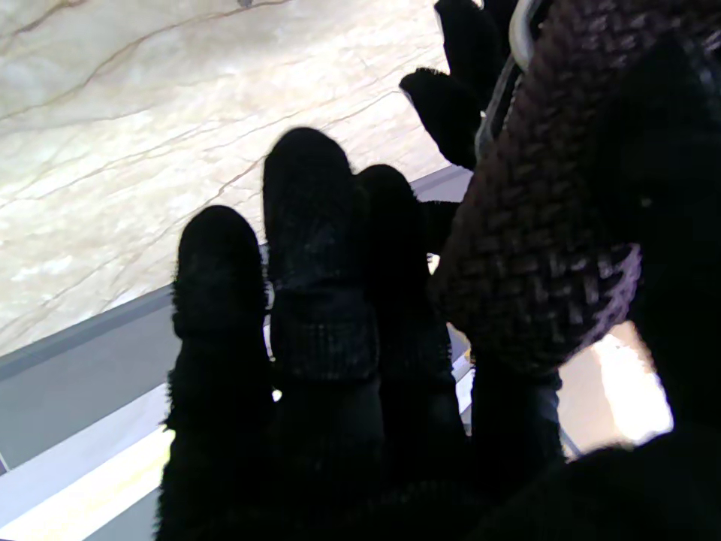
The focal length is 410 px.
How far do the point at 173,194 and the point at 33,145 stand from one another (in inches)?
3.77

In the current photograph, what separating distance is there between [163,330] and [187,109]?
0.242 metres

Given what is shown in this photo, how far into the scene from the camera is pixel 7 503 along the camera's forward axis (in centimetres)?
30.4

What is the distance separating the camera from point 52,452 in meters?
0.326

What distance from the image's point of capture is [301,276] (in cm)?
8.4

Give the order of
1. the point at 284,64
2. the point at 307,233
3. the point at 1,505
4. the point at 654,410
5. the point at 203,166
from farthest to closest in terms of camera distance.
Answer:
the point at 654,410 > the point at 1,505 > the point at 203,166 > the point at 284,64 > the point at 307,233

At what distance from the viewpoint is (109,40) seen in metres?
0.158

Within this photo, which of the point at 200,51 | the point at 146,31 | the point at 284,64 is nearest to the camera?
the point at 146,31

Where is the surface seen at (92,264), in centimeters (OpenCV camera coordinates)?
(-18.0, -0.4, 29.8)

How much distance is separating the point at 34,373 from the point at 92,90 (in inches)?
10.81

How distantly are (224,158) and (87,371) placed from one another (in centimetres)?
22.3

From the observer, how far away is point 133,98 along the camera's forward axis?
18.8cm

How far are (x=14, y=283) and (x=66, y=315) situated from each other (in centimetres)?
8.5

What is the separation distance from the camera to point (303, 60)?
8.98 inches

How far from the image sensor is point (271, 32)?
7.78 inches

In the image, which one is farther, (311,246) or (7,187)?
(7,187)

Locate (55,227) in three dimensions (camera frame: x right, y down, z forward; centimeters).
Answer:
(-16.4, -2.3, 23.9)

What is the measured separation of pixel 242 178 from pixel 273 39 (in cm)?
12.4

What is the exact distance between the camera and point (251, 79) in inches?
8.64

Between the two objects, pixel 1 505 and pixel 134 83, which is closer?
pixel 134 83

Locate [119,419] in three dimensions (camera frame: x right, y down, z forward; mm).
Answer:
(-190, 119, 347)

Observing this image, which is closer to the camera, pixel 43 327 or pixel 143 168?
pixel 143 168

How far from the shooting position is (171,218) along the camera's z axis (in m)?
0.302
